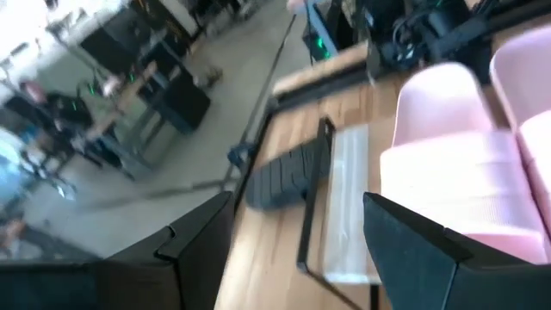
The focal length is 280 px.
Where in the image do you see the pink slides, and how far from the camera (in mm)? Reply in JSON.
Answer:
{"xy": [456, 146], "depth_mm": 194}

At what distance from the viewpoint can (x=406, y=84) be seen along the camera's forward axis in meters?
0.314

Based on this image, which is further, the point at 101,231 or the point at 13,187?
the point at 13,187

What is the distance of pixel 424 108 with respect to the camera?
0.300 metres

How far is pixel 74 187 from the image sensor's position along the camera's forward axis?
13.496ft

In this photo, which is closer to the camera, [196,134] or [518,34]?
[518,34]

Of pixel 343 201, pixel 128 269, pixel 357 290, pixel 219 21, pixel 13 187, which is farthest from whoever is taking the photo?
pixel 219 21

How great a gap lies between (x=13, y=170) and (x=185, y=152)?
2.519m

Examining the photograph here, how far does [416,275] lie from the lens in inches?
2.85

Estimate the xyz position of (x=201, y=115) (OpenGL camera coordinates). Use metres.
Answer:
(-1.014, 0.558, -3.751)

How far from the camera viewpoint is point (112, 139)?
3.243m

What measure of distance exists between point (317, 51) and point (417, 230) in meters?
2.377

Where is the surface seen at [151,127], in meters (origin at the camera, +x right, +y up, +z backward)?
(-1.719, 0.413, -3.785)

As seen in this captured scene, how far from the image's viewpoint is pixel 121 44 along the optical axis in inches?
140.48

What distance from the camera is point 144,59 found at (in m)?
3.649

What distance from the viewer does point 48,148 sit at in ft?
11.829

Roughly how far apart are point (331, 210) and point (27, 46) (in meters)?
4.569

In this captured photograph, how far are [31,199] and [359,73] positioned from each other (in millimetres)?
4895
